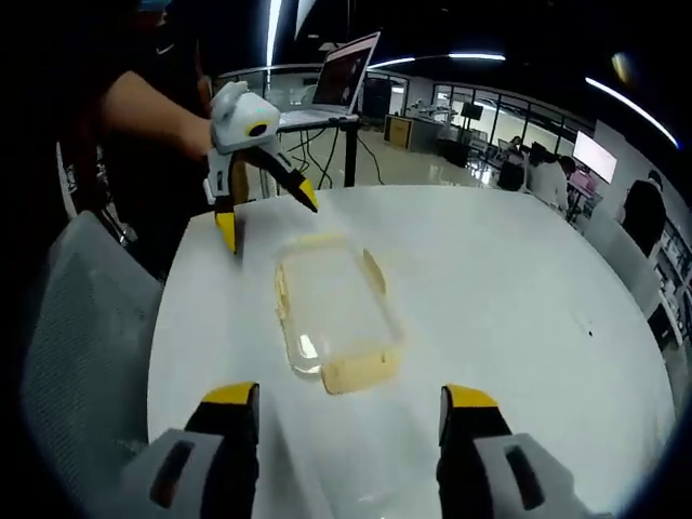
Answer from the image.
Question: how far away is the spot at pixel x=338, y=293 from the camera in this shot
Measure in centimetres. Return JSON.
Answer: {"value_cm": 24.9}

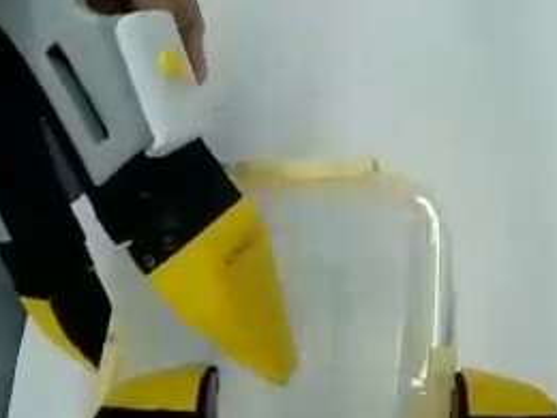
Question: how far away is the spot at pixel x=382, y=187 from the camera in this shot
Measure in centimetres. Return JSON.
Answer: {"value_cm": 22.5}

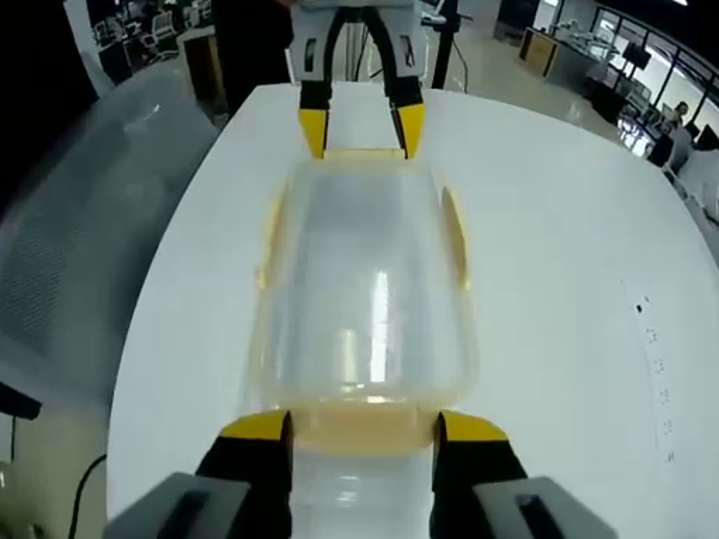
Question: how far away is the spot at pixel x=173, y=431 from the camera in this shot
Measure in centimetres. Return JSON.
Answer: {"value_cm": 17.8}

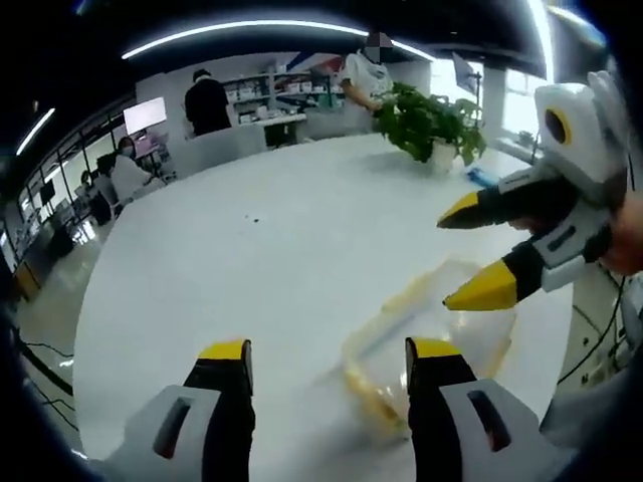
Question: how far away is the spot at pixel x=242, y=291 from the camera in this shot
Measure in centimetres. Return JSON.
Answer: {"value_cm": 27.9}

